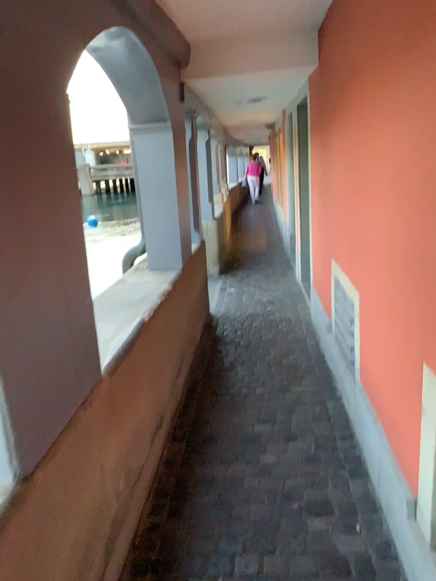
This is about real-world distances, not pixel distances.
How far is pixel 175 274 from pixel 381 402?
5.91 ft

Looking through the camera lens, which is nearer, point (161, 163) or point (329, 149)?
point (329, 149)

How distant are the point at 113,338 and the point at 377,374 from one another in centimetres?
104

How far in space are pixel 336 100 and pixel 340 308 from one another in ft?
3.79

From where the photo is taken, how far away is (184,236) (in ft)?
12.4

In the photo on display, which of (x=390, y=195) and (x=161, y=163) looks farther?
(x=161, y=163)

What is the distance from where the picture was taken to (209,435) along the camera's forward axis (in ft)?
8.38

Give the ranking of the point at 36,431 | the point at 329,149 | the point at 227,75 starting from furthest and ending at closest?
the point at 227,75 → the point at 329,149 → the point at 36,431

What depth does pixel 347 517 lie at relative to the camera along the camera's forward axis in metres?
1.90

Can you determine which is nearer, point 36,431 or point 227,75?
point 36,431

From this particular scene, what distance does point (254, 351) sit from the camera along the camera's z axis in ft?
11.9

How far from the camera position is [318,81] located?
119 inches

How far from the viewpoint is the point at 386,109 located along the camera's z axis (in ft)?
5.46

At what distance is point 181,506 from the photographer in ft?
6.69

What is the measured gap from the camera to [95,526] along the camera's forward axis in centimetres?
152

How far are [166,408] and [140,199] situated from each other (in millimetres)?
1397

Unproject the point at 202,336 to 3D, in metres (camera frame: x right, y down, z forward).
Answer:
(-0.12, 0.43, 3.97)

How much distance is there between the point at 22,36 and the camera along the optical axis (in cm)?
121

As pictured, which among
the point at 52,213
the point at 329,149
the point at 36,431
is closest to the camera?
the point at 36,431

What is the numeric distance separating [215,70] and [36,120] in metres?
2.51

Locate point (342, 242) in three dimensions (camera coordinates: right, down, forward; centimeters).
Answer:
(69, -23, 265)

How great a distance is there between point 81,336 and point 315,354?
7.61 ft

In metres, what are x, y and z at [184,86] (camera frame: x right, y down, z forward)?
(-0.25, -1.49, 3.64)
